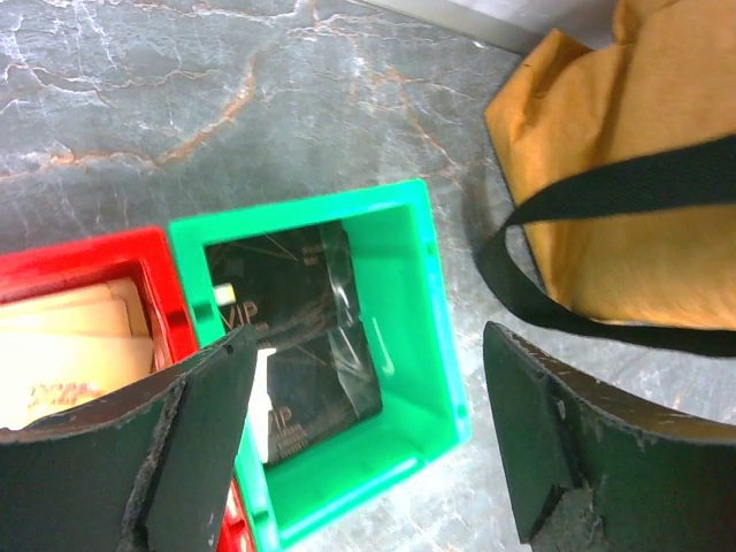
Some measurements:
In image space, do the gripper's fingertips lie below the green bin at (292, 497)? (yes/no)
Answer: no
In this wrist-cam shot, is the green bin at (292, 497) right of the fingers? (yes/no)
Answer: no
